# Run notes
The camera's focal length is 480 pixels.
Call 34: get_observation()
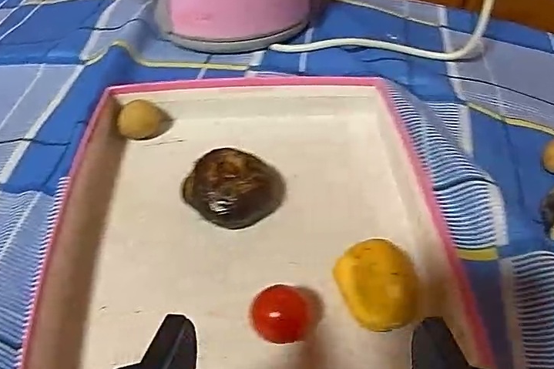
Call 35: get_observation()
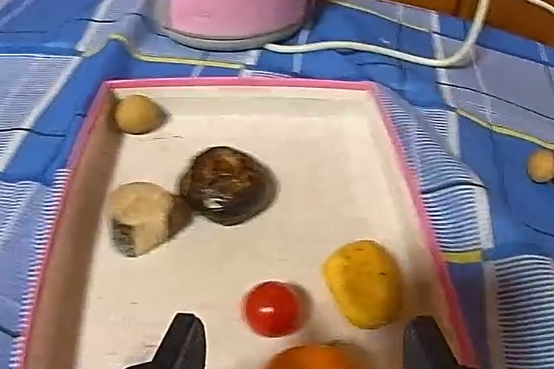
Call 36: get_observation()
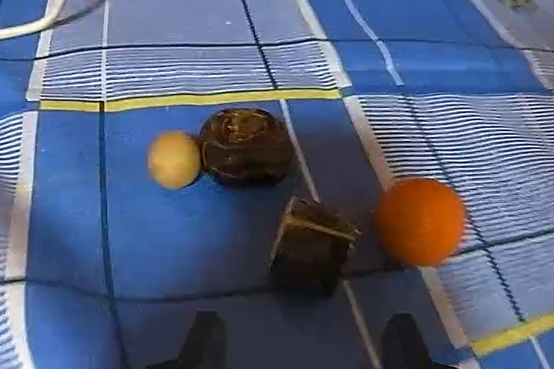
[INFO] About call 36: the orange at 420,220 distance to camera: 7.5 inches
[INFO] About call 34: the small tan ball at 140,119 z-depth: 11.6 inches
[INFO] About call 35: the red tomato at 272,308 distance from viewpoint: 8.1 inches
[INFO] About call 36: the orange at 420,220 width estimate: 1.6 inches
